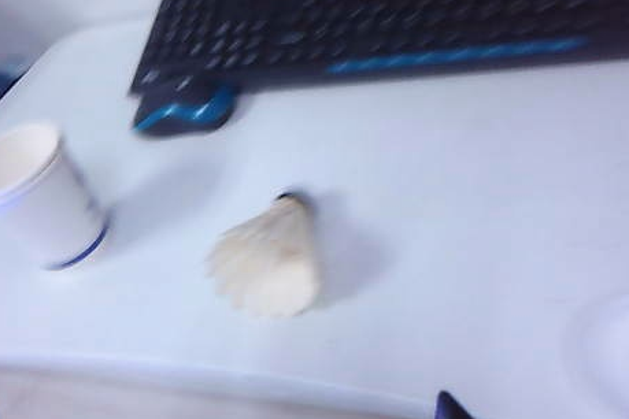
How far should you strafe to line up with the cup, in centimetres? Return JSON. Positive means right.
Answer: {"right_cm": -15.1}
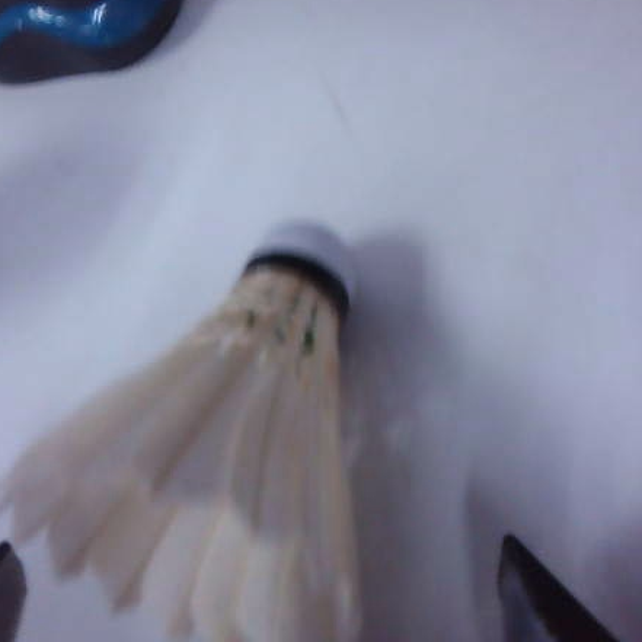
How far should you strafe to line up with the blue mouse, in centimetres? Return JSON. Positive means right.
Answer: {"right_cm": -9.0}
